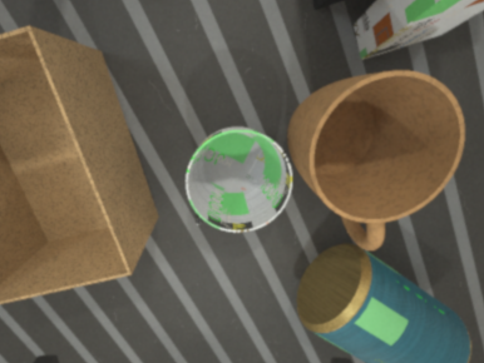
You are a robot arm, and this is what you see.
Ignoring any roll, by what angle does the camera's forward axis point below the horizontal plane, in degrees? 73
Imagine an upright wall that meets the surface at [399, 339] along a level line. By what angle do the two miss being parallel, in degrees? 81
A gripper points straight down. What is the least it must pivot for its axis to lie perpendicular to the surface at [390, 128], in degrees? 83
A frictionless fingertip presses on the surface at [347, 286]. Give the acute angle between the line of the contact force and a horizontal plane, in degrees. 0
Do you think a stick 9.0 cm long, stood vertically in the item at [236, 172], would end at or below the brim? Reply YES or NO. NO.
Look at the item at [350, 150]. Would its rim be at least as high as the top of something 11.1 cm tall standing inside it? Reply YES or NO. NO.
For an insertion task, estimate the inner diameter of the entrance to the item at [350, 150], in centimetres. 7.3
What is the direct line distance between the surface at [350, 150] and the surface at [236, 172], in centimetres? 8.8
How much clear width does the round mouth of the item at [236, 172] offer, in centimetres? 6.2
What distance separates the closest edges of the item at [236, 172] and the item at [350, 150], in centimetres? 0.5
